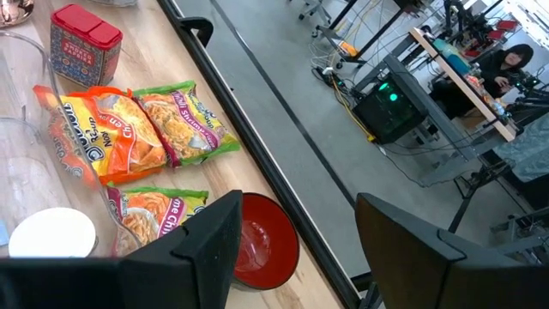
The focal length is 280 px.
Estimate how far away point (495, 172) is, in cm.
318.4
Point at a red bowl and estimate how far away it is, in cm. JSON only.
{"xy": [269, 243], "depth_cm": 35.9}
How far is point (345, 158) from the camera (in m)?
2.325
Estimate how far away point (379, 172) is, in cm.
250.2
